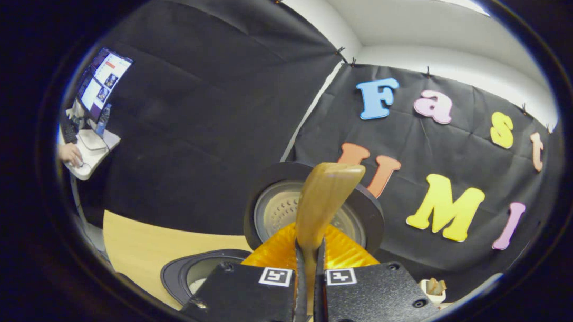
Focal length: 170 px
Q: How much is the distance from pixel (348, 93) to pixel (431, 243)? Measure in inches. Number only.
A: 43
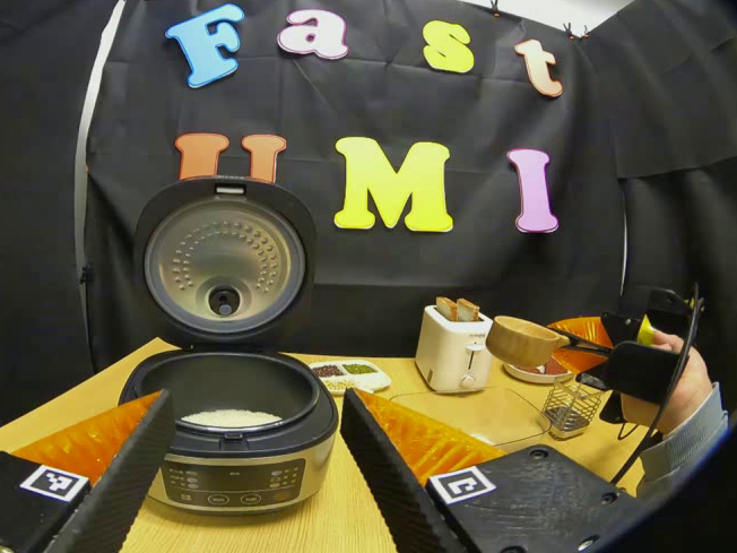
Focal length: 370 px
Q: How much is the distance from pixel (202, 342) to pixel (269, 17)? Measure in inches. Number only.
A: 44
